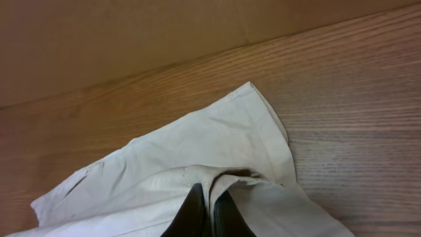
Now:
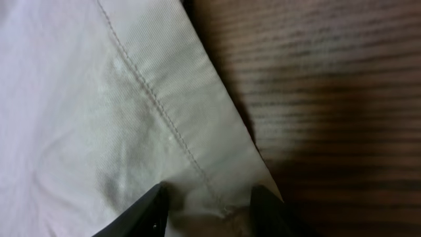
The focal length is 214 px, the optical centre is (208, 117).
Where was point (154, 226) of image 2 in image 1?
on the gripper
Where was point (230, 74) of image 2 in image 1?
[301, 176]
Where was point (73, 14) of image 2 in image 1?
[223, 141]
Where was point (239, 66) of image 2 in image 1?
[305, 173]
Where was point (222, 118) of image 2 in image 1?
[298, 194]
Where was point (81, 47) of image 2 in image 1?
[225, 155]
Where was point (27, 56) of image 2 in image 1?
[189, 155]
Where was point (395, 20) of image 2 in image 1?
[358, 165]
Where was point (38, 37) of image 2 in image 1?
[198, 147]
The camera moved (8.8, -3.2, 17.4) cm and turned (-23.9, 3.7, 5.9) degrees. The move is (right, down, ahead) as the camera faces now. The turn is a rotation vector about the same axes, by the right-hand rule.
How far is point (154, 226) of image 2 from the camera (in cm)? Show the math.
Match in image 1: it moves with the camera, so can't triangulate
Depth by eye ≈ 7.9 cm
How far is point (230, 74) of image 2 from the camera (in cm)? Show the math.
Match in image 1: (301, 176)
Lens distortion: small
With the camera's turn undone = (301, 176) rotated by (23.9, -3.7, -5.9) degrees = (284, 76)
Shift in x = 284 - 230 = 54 px
Pixels from centre = 284 - 208 = 76 px
Depth = (focal length * move right - pixels from centre * move ahead) / shift = (214 * 8.8 - 76 * 17.4) / 54 = (1883.2 - 1322.4) / 54 = 560.8 / 54 = 10.4 cm
